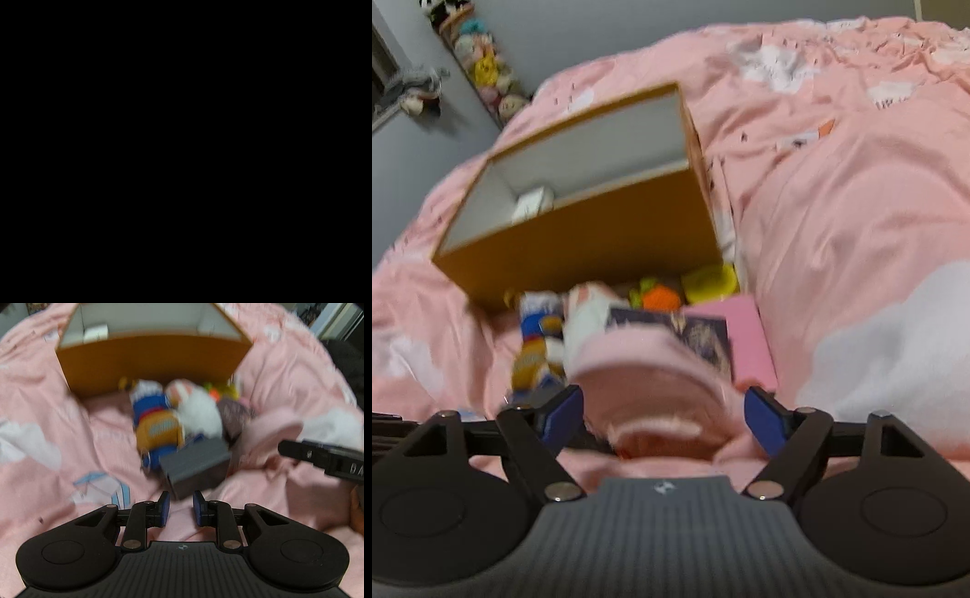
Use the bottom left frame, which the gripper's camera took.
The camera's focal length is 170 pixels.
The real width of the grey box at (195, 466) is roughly 7.2 cm.
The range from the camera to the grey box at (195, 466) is 16.6 cm.
